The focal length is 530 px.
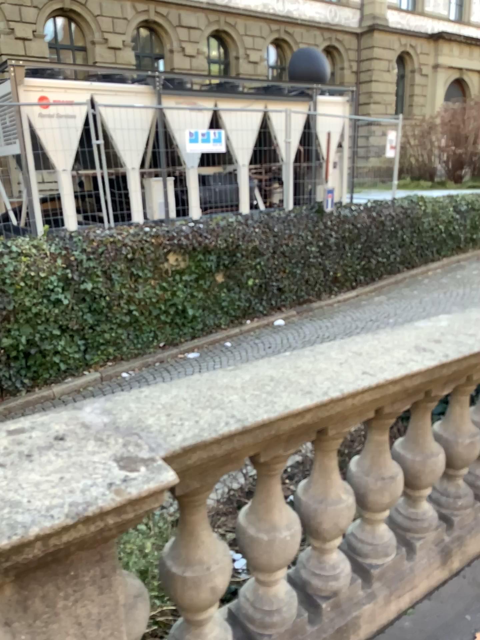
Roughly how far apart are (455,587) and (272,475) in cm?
119

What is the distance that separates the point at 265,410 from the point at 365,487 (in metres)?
0.80

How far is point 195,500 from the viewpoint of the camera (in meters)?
1.37

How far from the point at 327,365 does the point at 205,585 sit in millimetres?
685

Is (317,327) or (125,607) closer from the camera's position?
(125,607)

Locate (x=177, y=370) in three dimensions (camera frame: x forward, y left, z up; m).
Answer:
(1.51, 0.18, -0.16)

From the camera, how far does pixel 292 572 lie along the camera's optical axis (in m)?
1.71

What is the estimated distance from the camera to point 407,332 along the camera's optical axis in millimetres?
1857

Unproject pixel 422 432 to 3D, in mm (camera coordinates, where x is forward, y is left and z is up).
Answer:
(2029, -707, -461)

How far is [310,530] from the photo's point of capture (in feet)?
5.58

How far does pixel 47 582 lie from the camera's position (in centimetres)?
100

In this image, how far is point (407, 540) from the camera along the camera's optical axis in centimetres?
206

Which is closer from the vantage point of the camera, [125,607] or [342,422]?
[125,607]

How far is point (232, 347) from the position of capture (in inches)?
68.2

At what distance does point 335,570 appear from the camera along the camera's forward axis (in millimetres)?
1783

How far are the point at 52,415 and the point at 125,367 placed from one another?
1.18 feet

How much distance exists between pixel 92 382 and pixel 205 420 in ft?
1.27

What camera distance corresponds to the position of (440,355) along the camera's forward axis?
65.7 inches

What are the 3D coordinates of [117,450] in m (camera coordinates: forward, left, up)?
(1.06, 0.25, -0.28)

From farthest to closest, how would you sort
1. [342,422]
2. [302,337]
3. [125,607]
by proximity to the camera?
[302,337]
[342,422]
[125,607]

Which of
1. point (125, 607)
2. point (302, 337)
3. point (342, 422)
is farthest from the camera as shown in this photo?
point (302, 337)

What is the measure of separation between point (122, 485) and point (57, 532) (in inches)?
5.1
